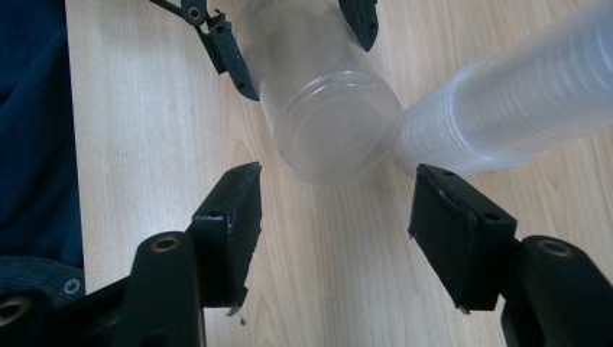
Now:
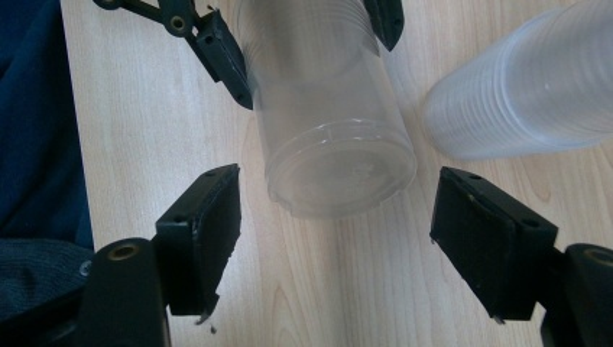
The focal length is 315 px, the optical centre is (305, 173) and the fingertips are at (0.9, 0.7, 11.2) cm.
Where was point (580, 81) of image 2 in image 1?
[506, 112]
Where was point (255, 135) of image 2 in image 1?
[242, 156]
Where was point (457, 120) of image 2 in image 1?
[420, 146]
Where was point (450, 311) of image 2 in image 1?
[421, 320]
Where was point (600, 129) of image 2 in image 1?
[530, 149]
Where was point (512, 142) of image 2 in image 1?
[465, 163]
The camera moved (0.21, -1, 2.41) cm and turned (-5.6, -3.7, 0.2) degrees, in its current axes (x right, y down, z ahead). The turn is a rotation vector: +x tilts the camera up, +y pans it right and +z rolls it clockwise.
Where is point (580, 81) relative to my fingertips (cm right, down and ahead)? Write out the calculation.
Match in image 1: (506, 112)
Lens distortion: small
With the camera's turn undone = (506, 112) rotated by (5.6, 3.7, -0.2) degrees = (541, 75)
Disparity in x = 541 - 580 = -39 px
Pixels from centre = 541 - 305 = 236 px
Depth = (focal length · move right - pixels from centre · move ahead) / disparity = (315 · 0.21 - 236 · 2.41) / (-39) = (66.15 - 568.76) / (-39) = -502.61 / (-39) = 12.9 cm
Right of the camera = (x - centre x) · depth / focal length = (580 - 305) · 12.9 / 315 = 11.3 cm
Down from the camera = (y - centre y) · depth / focal length = (81 - 173) · 12.9 / 315 = -3.8 cm
Offset = (right, down, depth) - fingertips = (11.3, -3.8, 12.9) - (0.9, 0.7, 11.2) = (10.4, -4.5, 1.7) cm
Between the fingers? no
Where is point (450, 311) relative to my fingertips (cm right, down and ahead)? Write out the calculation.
Match in image 1: (421, 320)
Lens distortion: small
With the camera's turn undone = (421, 320) rotated by (5.6, 3.7, -0.2) degrees = (440, 287)
Disparity in y = 287 - 311 = -24 px
Pixels from centre = 287 - 173 = 114 px
Depth = (focal length · move down - pixels from centre · move ahead) / disparity = (315 · (-1) - 114 · 2.41) / (-24) = (-315 - 274.74) / (-24) = -589.74 / (-24) = 24.6 cm
Right of the camera = (x - centre x) · depth / focal length = (450 - 305) · 24.6 / 315 = 11.3 cm
Down from the camera = (y - centre y) · depth / focal length = (311 - 173) · 24.6 / 315 = 10.8 cm
Offset = (right, down, depth) - fingertips = (11.3, 10.8, 24.6) - (0.9, 0.7, 11.2) = (10.4, 10.1, 13.4) cm
Between the fingers? no
